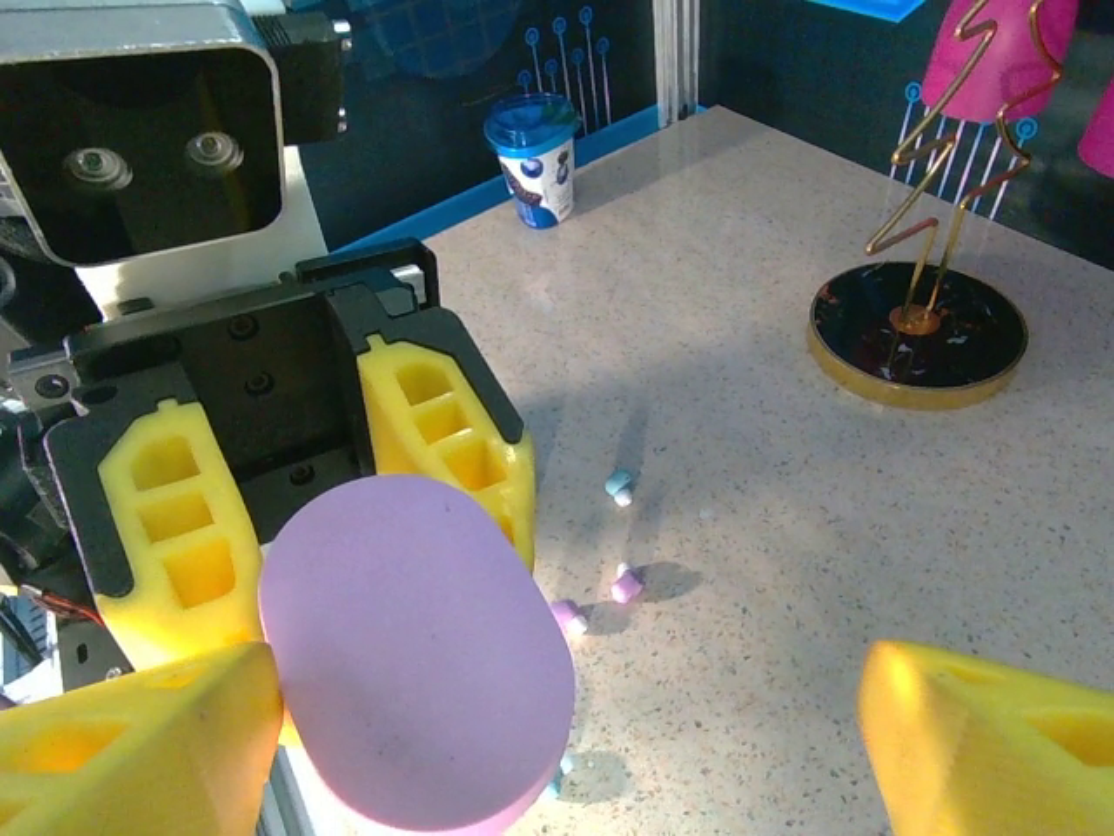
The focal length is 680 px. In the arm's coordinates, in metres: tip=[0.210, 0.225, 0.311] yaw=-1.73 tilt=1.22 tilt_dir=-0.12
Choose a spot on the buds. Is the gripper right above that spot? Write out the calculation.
Buds: pixel (620, 488)
Where the gripper would land: (576, 701)
Error right in the image: about 0.005 m
Error up in the image: about 0.253 m
Image right, in the arm's axes = (cos(yaw), sin(yaw)) = (cos(-1.73), sin(-1.73)) = (-0.159, -0.987)
Image up, in the arm's axes = (-sin(yaw), cos(yaw)) = (0.987, -0.159)
Move = error right * image right + error up * image up = 0.005 * (-0.159, -0.987) + 0.253 * (0.987, -0.159) = (0.249, -0.045) m
Target = tip + move = (0.210, 0.225) + (0.249, -0.045) = (0.459, 0.180) m
Length of the move = sqrt(0.249^2 + (-0.045)^2) = 0.253 m
Lined up (within 0.02 m)? 0.253 >= 0.02, so no
